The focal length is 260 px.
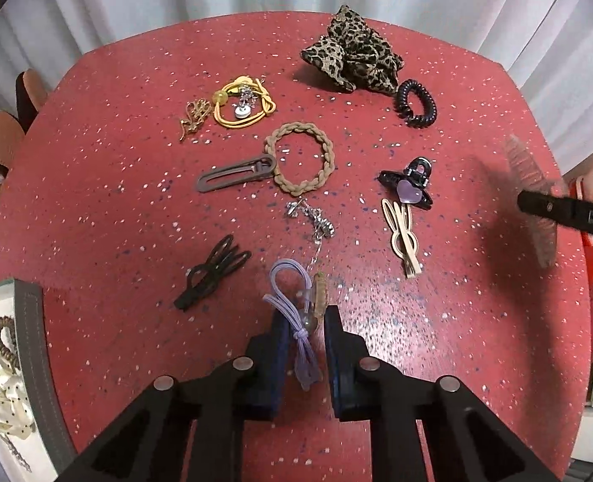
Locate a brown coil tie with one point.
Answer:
(4, 338)

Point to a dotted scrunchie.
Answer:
[8, 406]

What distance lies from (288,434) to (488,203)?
0.765 ft

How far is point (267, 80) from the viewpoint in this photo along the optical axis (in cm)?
21.0

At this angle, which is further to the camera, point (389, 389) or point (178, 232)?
point (178, 232)

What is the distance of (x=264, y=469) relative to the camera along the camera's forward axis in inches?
4.58

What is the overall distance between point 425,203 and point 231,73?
21.4cm

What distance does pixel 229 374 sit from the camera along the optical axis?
0.07m

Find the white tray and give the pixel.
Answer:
(31, 330)

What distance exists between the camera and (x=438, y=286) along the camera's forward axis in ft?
0.51

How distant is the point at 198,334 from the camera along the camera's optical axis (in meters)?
0.14

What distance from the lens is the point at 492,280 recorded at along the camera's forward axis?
0.520 feet

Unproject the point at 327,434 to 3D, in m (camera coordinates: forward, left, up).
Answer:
(0.126, -0.018, -0.117)

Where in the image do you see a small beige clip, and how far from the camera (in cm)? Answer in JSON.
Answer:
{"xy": [320, 294], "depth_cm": 13.9}

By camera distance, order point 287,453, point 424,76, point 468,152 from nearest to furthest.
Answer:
1. point 287,453
2. point 468,152
3. point 424,76

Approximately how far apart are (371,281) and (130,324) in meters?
0.16

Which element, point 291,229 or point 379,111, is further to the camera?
point 379,111

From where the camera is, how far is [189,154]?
0.18 m

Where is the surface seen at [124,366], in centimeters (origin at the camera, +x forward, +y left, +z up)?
(13.2, 11.7, -8.2)

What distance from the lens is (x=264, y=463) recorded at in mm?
118

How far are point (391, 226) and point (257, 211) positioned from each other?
0.09m
